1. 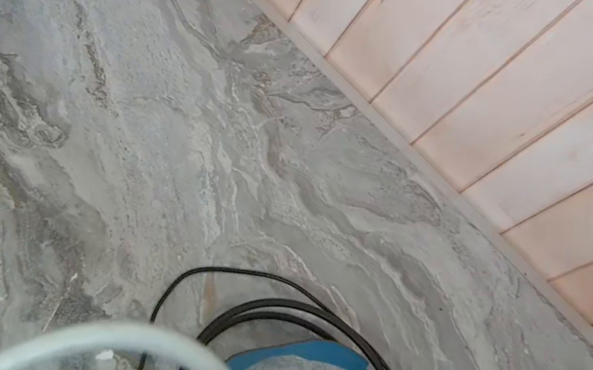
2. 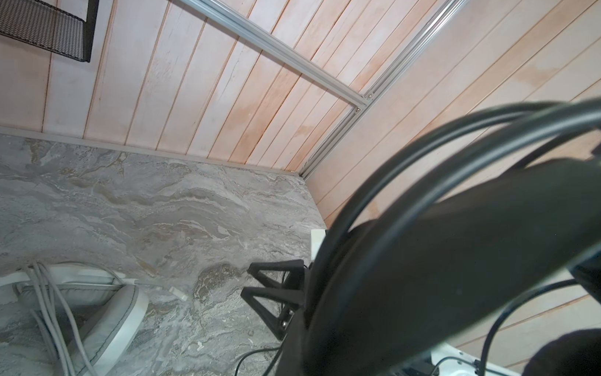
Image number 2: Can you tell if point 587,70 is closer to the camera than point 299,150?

yes

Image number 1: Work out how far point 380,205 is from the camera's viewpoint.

56.8 cm

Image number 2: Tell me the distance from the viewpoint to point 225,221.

67.1 cm

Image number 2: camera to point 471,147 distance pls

5.6 cm

